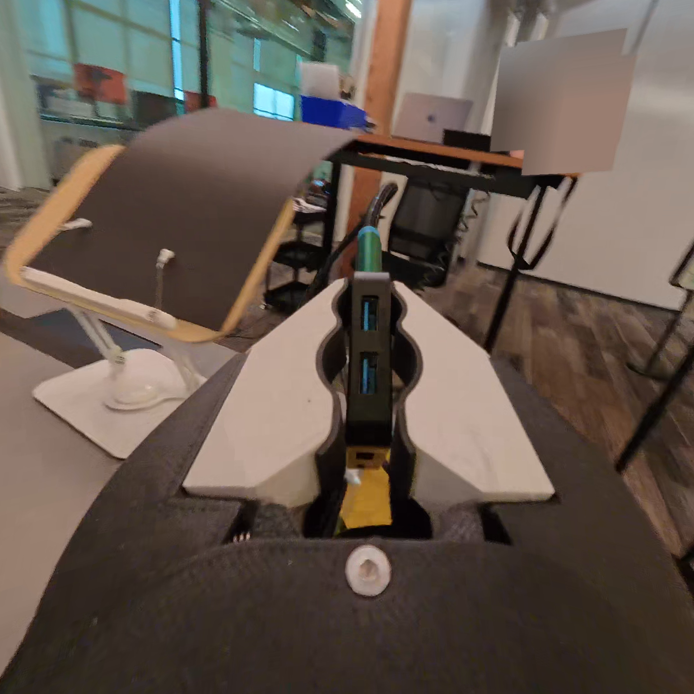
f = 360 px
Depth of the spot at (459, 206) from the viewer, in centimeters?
215.9 cm
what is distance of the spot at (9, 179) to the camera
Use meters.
4.267 m
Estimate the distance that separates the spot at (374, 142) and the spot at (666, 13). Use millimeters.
3624 mm
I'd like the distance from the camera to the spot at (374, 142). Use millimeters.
1408 mm
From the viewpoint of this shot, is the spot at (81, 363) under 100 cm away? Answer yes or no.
yes
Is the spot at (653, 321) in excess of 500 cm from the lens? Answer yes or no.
no
